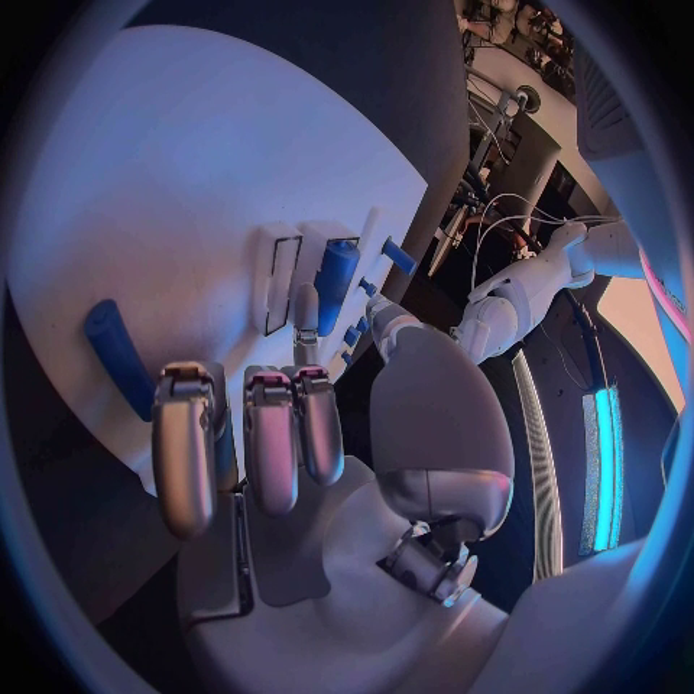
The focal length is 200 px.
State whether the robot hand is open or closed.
Partly open, with some fingers bent
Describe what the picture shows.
A fisheye view shows a robotic hand with metallic fingers in front of a white panel fitted with blue pieces, with a robot arm and a glowing cyan strip to the right.
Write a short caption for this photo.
Robot hand beside a white panel with blue parts
Tell me how far into the scene the blue peg at [336, 284] sits, measured from the camera.
121 mm
